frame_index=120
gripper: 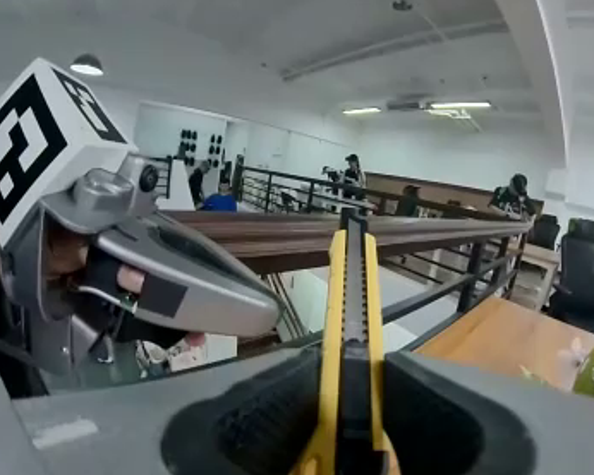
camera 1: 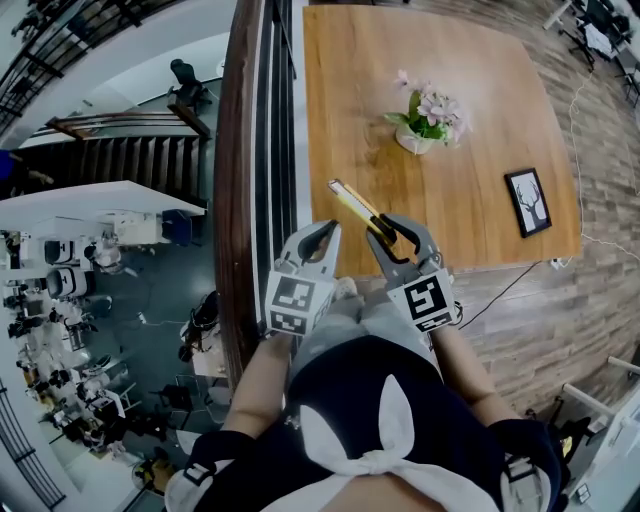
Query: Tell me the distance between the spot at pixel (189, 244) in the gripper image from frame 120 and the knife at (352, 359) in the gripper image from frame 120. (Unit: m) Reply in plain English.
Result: Measured in 3D, the distance from the spot at pixel (189, 244) in the gripper image from frame 120 to the knife at (352, 359) in the gripper image from frame 120 is 0.121m.
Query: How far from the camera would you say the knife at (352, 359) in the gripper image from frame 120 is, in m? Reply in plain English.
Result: The depth of the knife at (352, 359) in the gripper image from frame 120 is 0.110m.
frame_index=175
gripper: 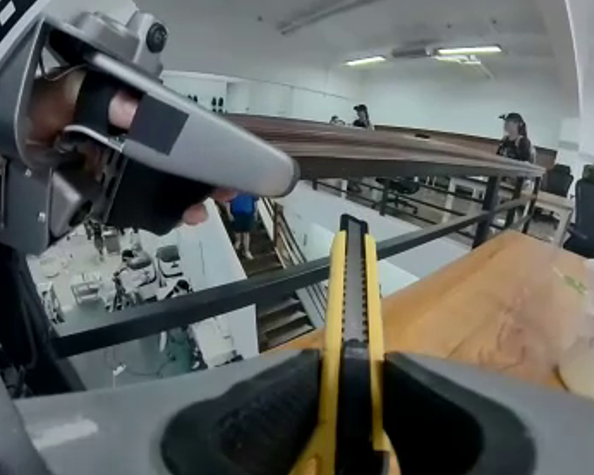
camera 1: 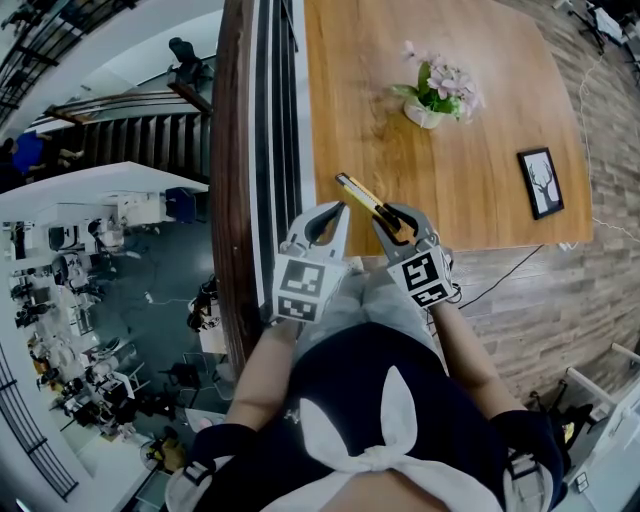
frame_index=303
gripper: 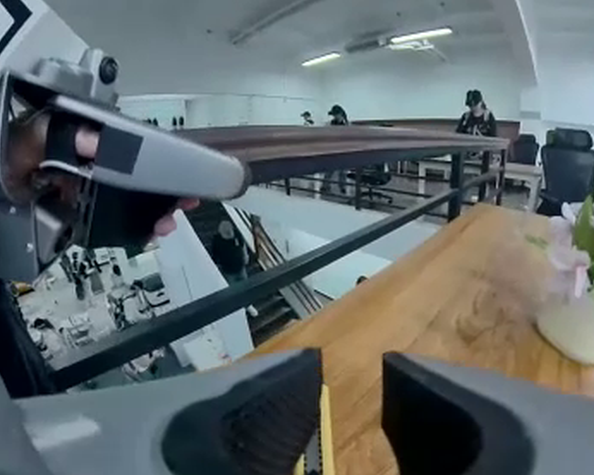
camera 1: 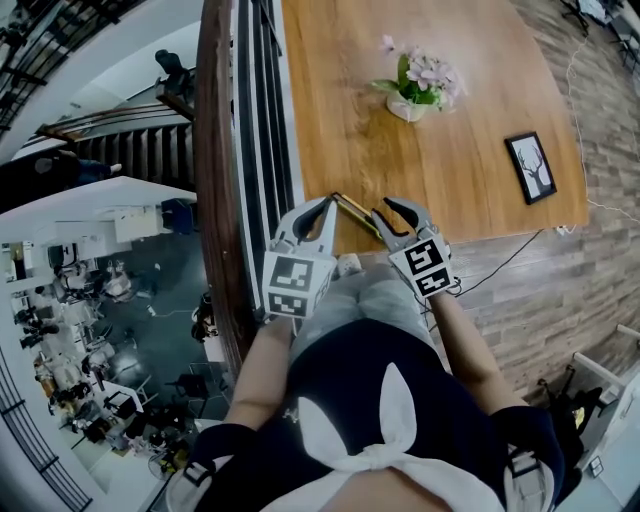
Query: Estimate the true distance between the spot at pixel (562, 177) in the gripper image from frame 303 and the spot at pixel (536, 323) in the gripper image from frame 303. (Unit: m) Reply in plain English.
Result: The direct distance between the spot at pixel (562, 177) in the gripper image from frame 303 and the spot at pixel (536, 323) in the gripper image from frame 303 works out to 2.088m.
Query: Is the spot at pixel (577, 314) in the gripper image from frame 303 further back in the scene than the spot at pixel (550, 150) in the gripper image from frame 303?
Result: No.
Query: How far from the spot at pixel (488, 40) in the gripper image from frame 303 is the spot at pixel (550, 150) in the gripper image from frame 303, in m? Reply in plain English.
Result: The segment joining the spot at pixel (550, 150) in the gripper image from frame 303 and the spot at pixel (488, 40) in the gripper image from frame 303 has a length of 4.323m.
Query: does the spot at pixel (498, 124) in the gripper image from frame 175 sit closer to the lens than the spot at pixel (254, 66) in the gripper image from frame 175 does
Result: Yes.
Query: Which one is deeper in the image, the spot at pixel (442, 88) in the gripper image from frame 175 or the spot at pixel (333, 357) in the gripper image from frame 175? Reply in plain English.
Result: Of the spot at pixel (333, 357) in the gripper image from frame 175 and the spot at pixel (442, 88) in the gripper image from frame 175, the camera is farther from the spot at pixel (442, 88) in the gripper image from frame 175.
